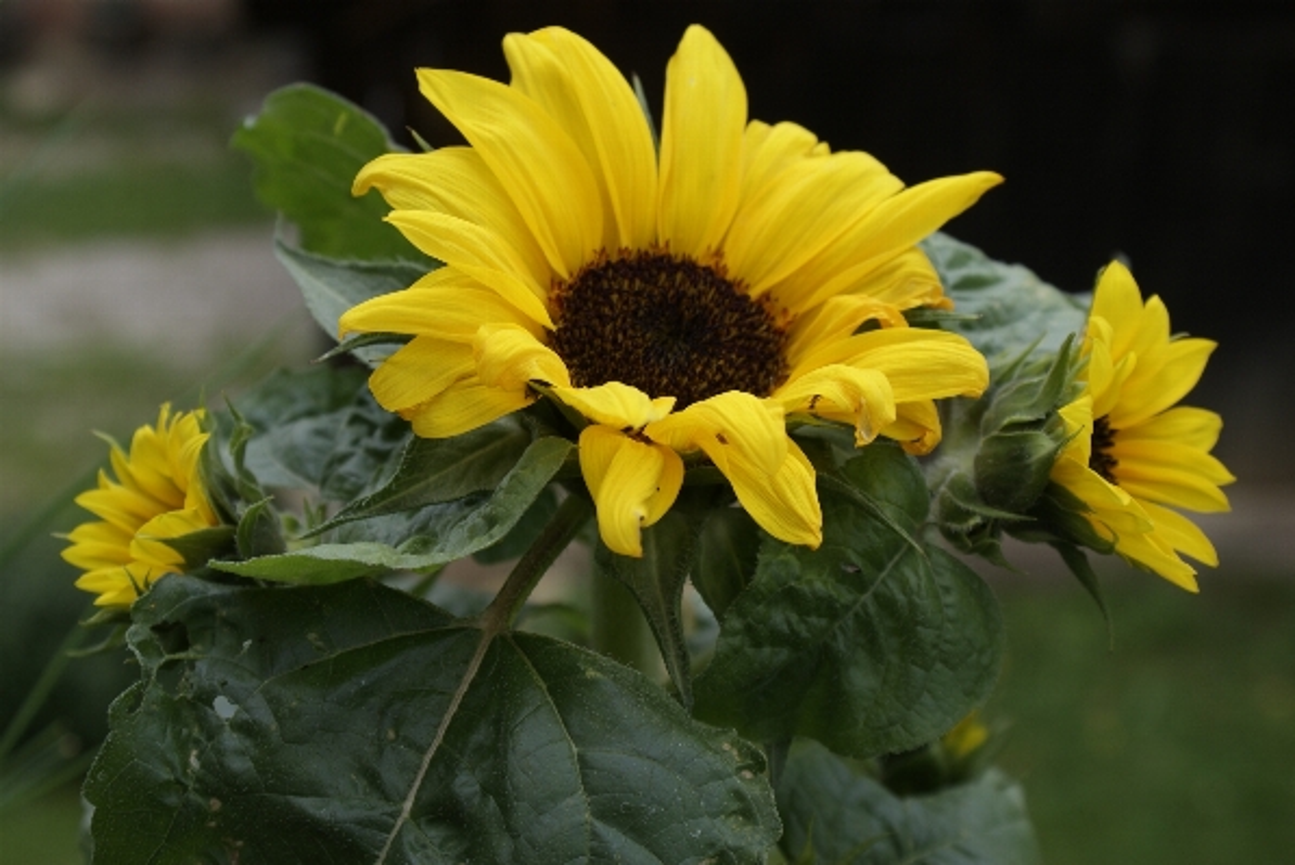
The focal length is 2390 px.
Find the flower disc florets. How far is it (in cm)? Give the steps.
Location: (667, 328)
Endpoints: (552, 302), (781, 352)
Span in the image = sqrt((781 - 552)^2 + (352 - 302)^2) = 234 px
Actual span ≈ 5.3 cm
Distance from the camera = focal length * actual span / span in the image = 2390 * 5.3 / 234 = 54.1 cm
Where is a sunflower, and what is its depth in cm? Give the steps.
Location: (660, 280)
Endpoints: (354, 189), (985, 371)
Span in the image = sqrt((985 - 354)^2 + (371 - 189)^2) = 657 px
Actual span ≈ 14.5 cm
Distance from the camera = focal length * actual span / span in the image = 2390 * 14.5 / 657 = 52.7 cm
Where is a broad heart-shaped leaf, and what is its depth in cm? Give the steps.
Location: (415, 532)
Endpoints: (224, 571), (571, 449)
Span in the image = sqrt((571 - 224)^2 + (571 - 449)^2) = 368 px
Actual span ≈ 7.2 cm
Distance from the camera = focal length * actual span / span in the image = 2390 * 7.2 / 368 = 46.8 cm
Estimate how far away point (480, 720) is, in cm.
48.5
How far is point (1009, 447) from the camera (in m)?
0.506
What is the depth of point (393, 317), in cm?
47.4
